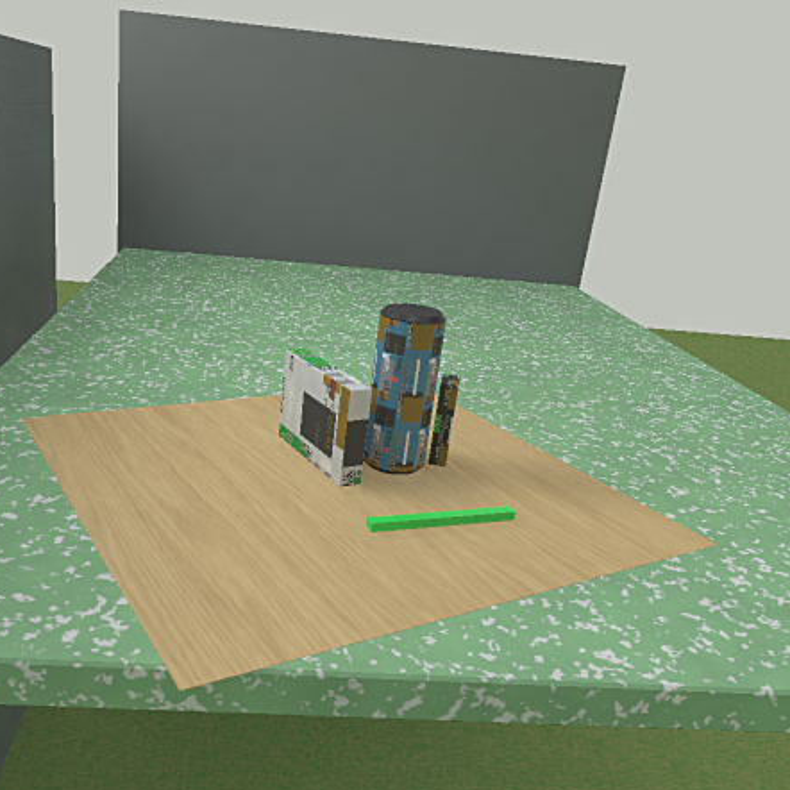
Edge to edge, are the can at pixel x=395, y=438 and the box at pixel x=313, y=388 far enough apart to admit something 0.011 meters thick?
Yep.

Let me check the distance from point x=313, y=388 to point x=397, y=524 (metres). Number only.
0.143

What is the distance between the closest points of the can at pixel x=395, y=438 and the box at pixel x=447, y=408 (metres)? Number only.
0.005

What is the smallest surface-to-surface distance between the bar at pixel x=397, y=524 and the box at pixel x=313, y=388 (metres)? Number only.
0.064

